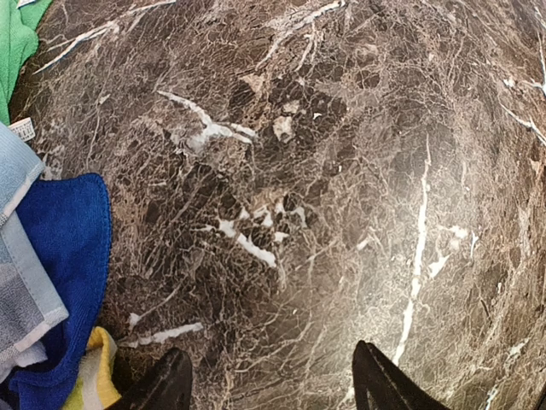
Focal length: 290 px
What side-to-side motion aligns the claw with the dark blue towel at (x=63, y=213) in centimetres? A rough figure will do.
Left by 13 centimeters.
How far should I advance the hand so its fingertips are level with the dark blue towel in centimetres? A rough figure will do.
About 7 centimeters.
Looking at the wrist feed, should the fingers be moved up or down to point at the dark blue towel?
Up.
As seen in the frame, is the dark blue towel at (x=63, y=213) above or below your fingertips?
Above.
